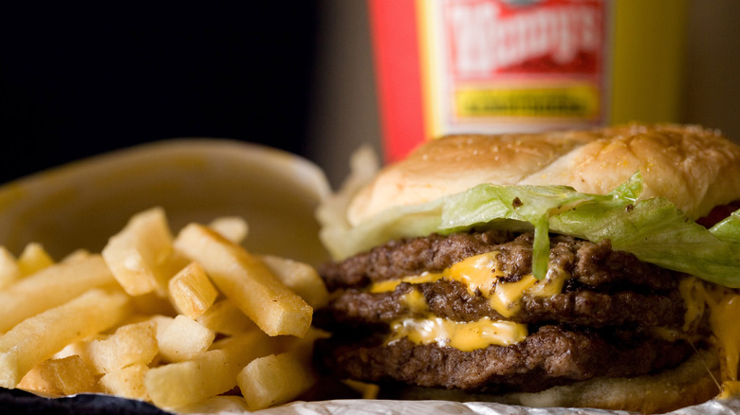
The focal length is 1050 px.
what depth is the fried potato @ (x=246, y=281) at Around 29.9 cm.
For my lab report, what is the width of the fried potato @ (x=246, y=281)? About 1.4 cm, judging by the image.
Need the beef patty @ (x=557, y=324)'s length. Around 10.0 cm, longest side.
Can you estimate how far the beef patty @ (x=557, y=324) is from the fried potato @ (x=246, y=281)? It's about 8.8 cm.
How far away does the beef patty @ (x=557, y=324) sit from the point where this was shot? It's roughly 28.5 cm from the lens.
